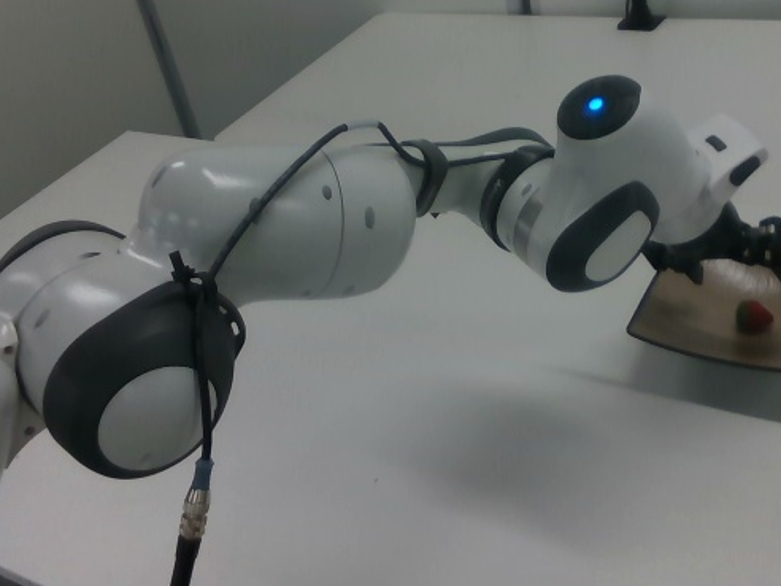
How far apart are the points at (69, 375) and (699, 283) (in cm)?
69.7
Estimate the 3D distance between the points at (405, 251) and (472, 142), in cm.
21.0
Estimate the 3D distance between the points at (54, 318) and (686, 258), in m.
0.581
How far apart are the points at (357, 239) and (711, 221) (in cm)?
37.4
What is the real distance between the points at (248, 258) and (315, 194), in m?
0.059
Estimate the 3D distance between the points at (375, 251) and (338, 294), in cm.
4.2
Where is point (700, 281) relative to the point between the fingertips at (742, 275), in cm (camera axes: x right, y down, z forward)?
-3.8, 0.8, 2.0
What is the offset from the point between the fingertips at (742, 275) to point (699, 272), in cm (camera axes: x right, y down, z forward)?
-4.0, -0.2, 1.8
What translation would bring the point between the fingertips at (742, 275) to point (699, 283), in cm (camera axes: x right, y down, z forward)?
-4.0, 1.0, 1.8
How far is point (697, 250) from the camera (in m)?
0.896
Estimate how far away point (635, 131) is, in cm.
75.3
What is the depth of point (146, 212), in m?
0.600
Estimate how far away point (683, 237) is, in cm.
86.4
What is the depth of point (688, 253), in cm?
90.3
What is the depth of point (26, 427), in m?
0.592
